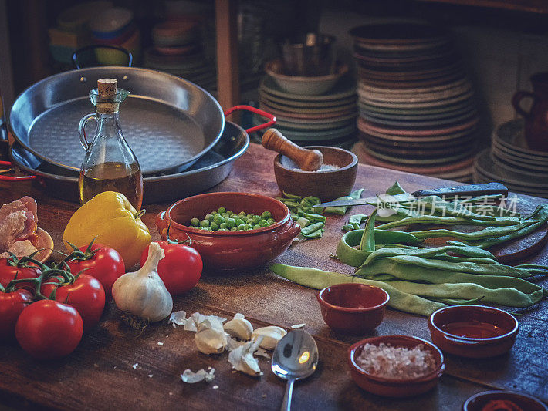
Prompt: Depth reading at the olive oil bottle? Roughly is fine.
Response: 133 centimeters

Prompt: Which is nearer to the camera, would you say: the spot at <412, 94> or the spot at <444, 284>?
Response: The spot at <444, 284>

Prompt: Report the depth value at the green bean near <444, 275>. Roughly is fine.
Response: 124 centimeters

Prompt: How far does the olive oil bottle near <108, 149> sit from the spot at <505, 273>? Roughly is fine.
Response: 53 centimeters

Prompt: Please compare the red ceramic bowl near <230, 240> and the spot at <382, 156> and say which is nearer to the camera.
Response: The red ceramic bowl near <230, 240>

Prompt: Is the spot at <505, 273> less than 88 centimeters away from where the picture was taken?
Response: Nope

